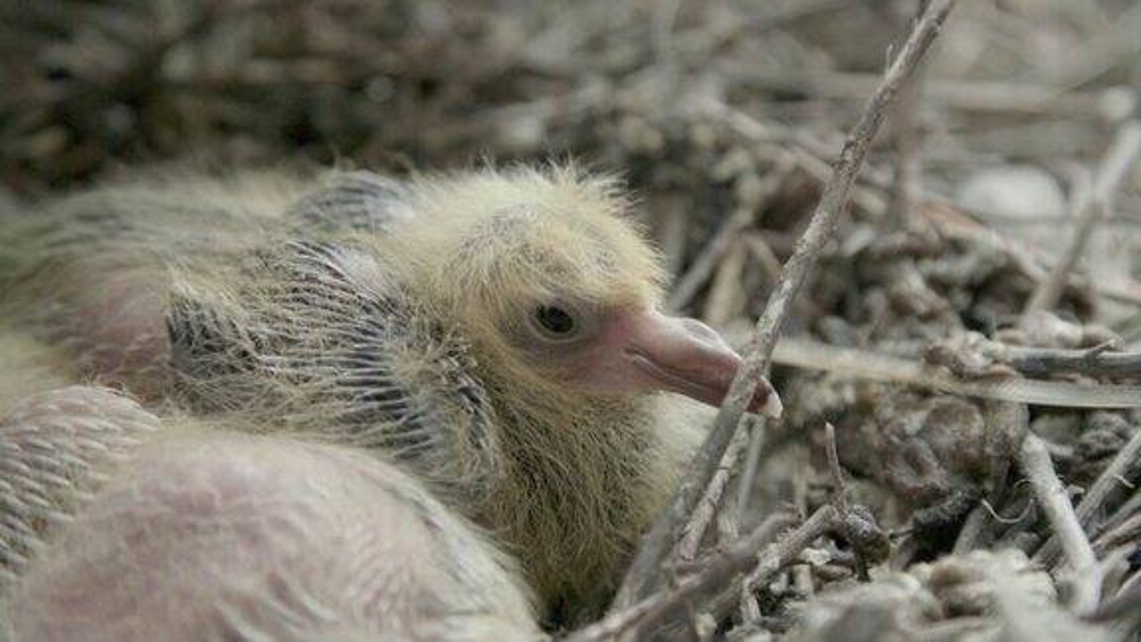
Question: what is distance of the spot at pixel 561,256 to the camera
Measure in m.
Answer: 0.312 m or so.

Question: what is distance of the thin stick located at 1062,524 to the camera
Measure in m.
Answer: 0.288 m or so.

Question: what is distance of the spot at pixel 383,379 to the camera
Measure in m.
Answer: 0.304 m or so.

